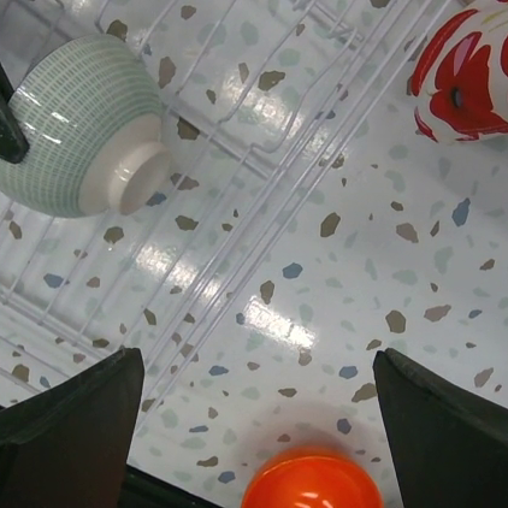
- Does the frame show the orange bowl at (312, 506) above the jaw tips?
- No.
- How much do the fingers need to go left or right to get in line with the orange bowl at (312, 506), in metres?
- Lining my fingers up with the orange bowl at (312, 506) takes a sideways move of 0.046 m right.
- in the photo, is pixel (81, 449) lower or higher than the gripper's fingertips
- In the photo, pixel (81, 449) appears lower than the gripper's fingertips.
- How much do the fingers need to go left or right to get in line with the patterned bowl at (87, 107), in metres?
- Lining my fingers up with the patterned bowl at (87, 107) takes a sideways move of 0.084 m left.
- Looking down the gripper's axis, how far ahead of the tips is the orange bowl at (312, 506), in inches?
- Looking down the gripper's axis, the fingertips are behind the orange bowl at (312, 506) by 1.6 in.
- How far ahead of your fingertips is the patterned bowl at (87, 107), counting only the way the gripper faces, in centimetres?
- To be level with the patterned bowl at (87, 107), the gripper must still advance 13.6 cm.
